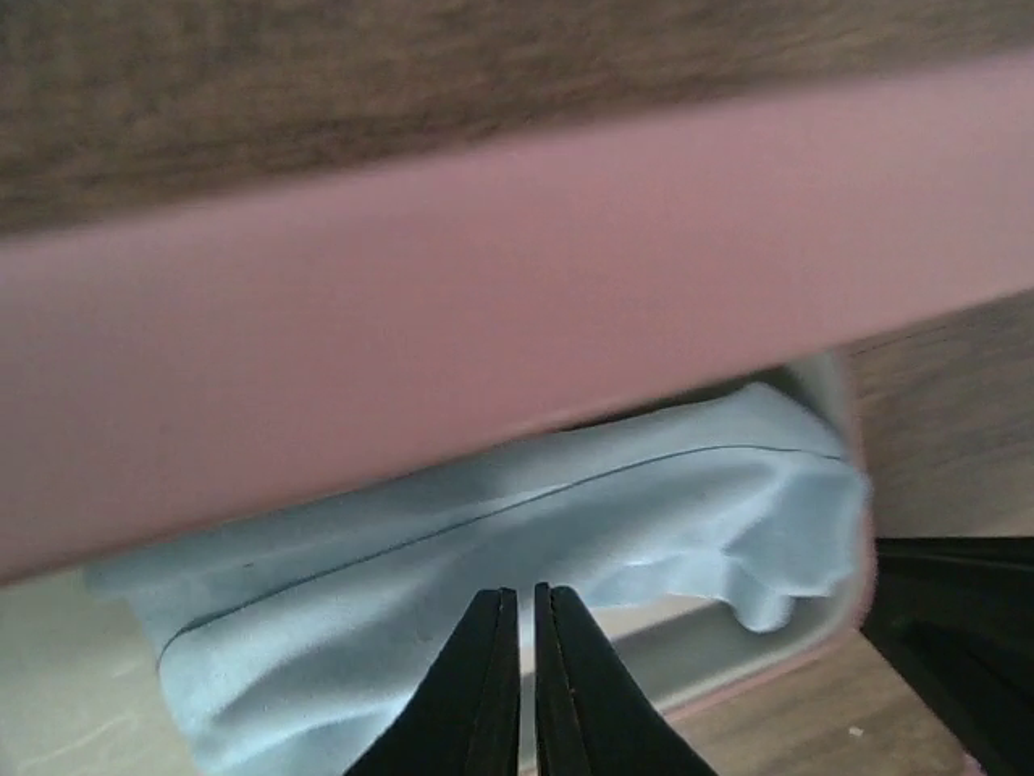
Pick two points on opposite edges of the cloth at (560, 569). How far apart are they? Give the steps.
Actual size ≈ 12.8 cm
Opposite edges: (162, 684), (863, 482)
Size in pixels = √((863 - 162)² + (684 - 482)²) = 730 px
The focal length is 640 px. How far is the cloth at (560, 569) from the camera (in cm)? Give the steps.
Distance from the camera = focal length · actual size / size in pixels = 640 · 12.8 / 730 = 11.2 cm
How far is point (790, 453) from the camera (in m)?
0.118
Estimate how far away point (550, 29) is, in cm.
10.8
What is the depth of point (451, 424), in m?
0.109
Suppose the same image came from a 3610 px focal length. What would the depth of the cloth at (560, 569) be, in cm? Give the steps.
Distance from the camera = focal length · actual size / size in pixels = 3610 · 12.8 / 730 = 63.3 cm
